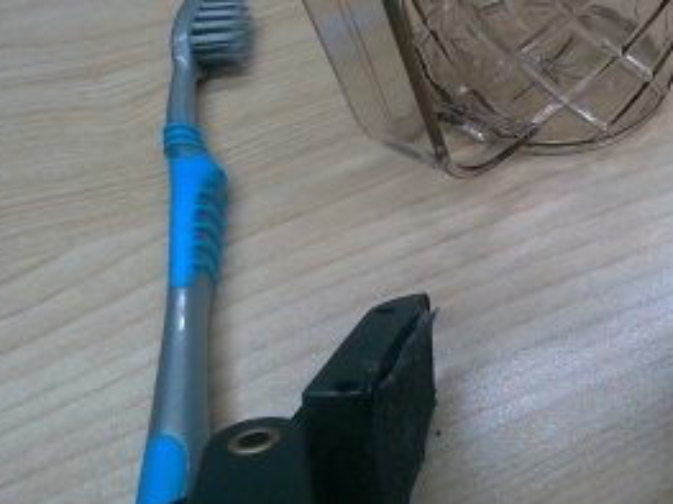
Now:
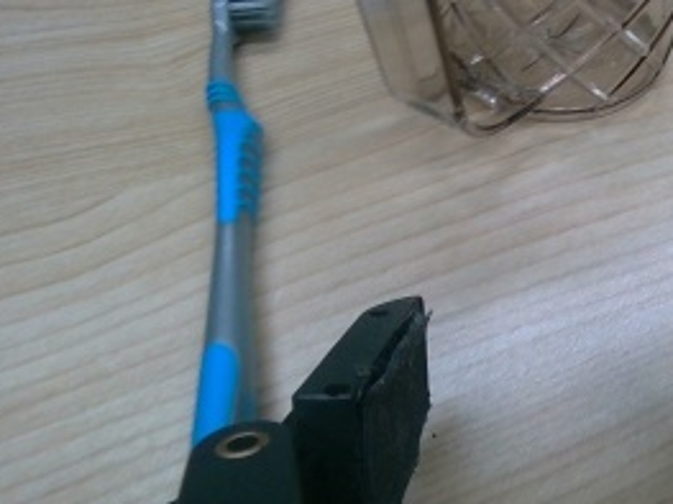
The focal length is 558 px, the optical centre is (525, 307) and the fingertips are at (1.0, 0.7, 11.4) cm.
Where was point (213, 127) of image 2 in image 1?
[169, 175]
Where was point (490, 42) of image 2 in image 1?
[475, 71]
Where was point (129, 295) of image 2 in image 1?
[70, 371]
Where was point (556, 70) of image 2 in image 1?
[550, 99]
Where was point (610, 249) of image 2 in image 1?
[616, 300]
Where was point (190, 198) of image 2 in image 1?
[145, 254]
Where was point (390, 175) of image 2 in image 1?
[368, 221]
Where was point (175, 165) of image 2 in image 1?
[129, 217]
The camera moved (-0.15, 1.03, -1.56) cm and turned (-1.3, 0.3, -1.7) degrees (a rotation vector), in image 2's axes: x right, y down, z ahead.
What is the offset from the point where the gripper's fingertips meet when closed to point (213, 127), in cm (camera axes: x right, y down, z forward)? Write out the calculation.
Match in image 1: (169, 175)
Lens distortion: small
With the camera's turn undone = (169, 175) rotated by (1.3, -0.3, 1.7) degrees = (167, 150)
Disparity in x = 167 − 213 = -46 px
Pixels from centre = 167 − 525 = -358 px
Depth = (focal length × move right − pixels from centre × move ahead) ÷ disparity = (558 × (-0.15) − (-358) × (-1.56)) ÷ (-46) = (-83.7 − 558.48) ÷ (-46) = -642.18 ÷ (-46) = 14.0 cm
Right of the camera = (x − centre x) × depth ÷ focal length = (213 − 525) × 14.0 ÷ 558 = -7.8 cm
Down from the camera = (y − centre y) × depth ÷ focal length = (127 − 307) × 14.0 ÷ 558 = -4.5 cm
From the fingertips = (right, down, depth) − fingertips = (-7.8, -4.5, 14.0) − (1.0, 0.7, 11.4) = (-8.8, -5.2, 2.6) cm
Between the fingers? no
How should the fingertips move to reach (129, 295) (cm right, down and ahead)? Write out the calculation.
Match in image 1: (70, 371)
Lens distortion: small
With the camera's turn undone = (70, 371) rotated by (1.3, -0.3, 1.7) degrees = (65, 345)
Disparity in x = 65 − 129 = -64 px
Pixels from centre = 65 − 525 = -460 px
Depth = (focal length × move right − pixels from centre × move ahead) ÷ disparity = (558 × (-0.15) − (-460) × (-1.56)) ÷ (-64) = (-83.7 − 717.6) ÷ (-64) = -801.3 ÷ (-64) = 12.5 cm
Right of the camera = (x − centre x) × depth ÷ focal length = (129 − 525) × 12.5 ÷ 558 = -8.9 cm
Down from the camera = (y − centre y) × depth ÷ focal length = (295 − 307) × 12.5 ÷ 558 = -0.3 cm
From the fingertips = (right, down, depth) − fingertips = (-8.9, -0.3, 12.5) − (1.0, 0.7, 11.4) = (-9.9, -1.0, 1.1) cm
Between the fingers? no
